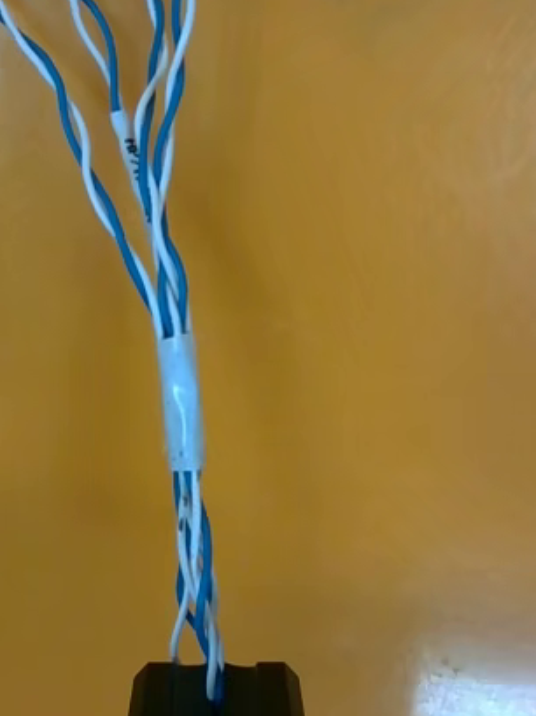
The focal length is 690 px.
Q: Say whether pixel 270,205 sits closer to the lens than pixel 21,681 does.
A: yes
Q: From where this photo was taken, how far away is pixel 261,104?
A: 10.5 cm
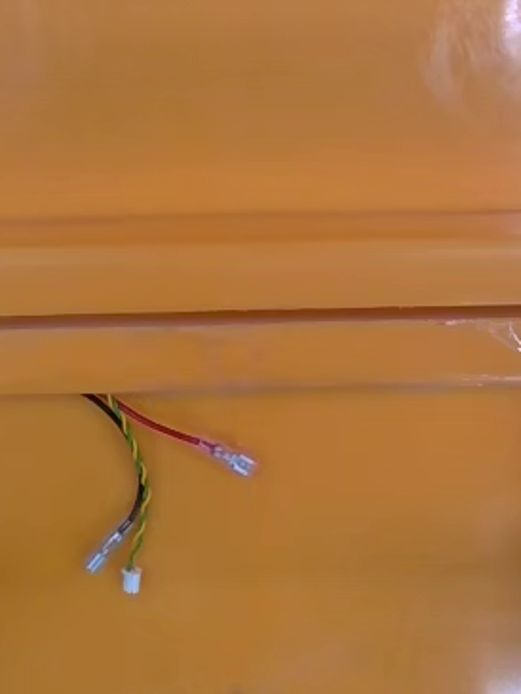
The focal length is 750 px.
Q: From where this photo was taken, how far away is pixel 164,502?
A: 24.4 cm
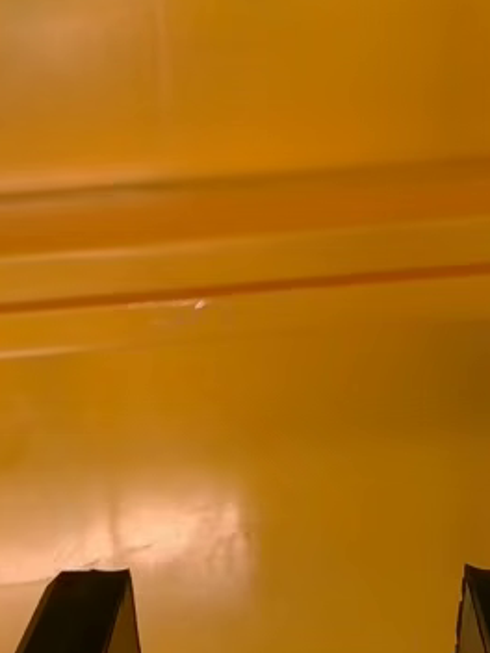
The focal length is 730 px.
Q: From where this photo was taken, how far away is pixel 247,295?
A: 22.4 cm
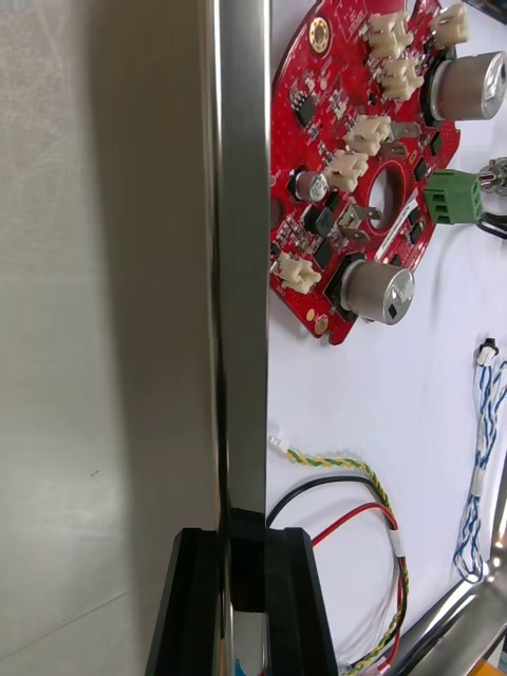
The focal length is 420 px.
Q: From where this photo was taken, how far away is pixel 337,276?
A: 14.4 cm
